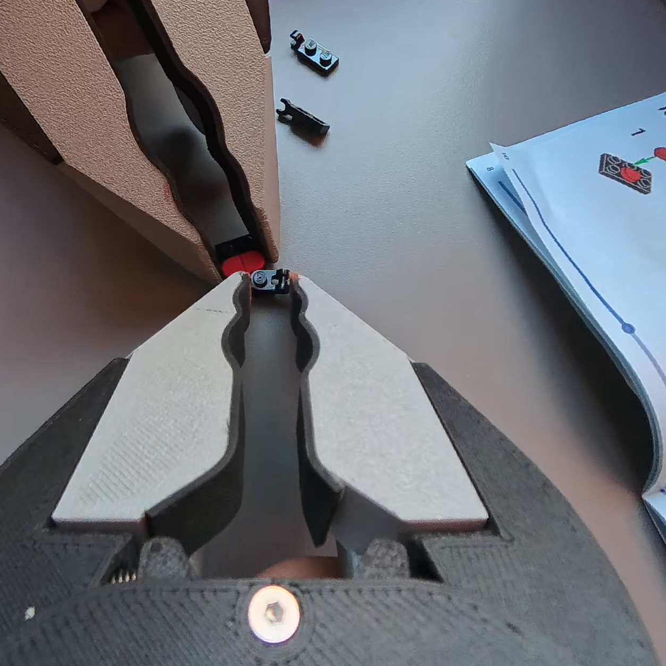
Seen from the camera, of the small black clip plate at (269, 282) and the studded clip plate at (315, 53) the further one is the studded clip plate.
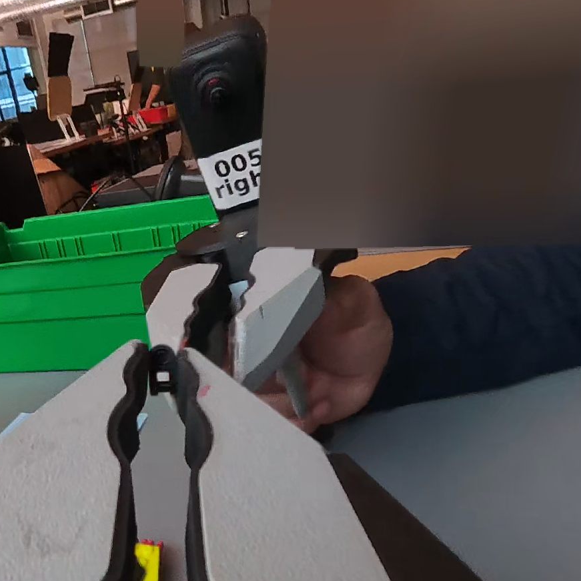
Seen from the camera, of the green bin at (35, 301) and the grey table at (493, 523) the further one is the green bin.
